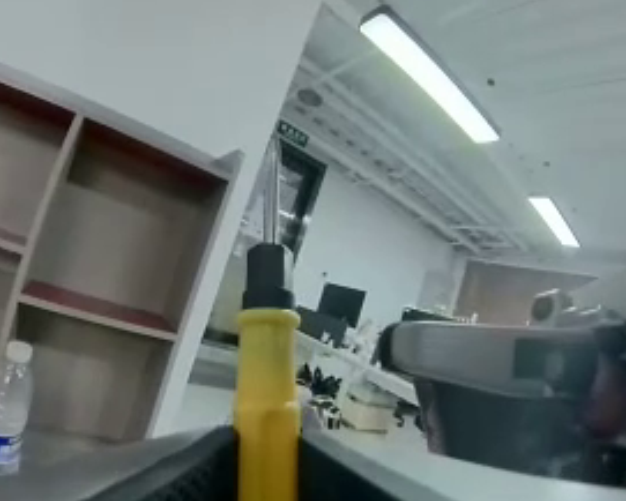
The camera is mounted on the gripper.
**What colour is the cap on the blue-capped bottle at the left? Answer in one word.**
White

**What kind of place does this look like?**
It looks like an indoor office or lab with white walls, desks and shelves.

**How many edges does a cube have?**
A cube has 12 edges.

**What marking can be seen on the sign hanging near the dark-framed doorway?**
It has pale green markings on a dark background.

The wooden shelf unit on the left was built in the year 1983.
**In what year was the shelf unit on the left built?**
The shelf unit was built in 1983.

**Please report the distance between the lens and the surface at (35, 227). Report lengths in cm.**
37 cm.

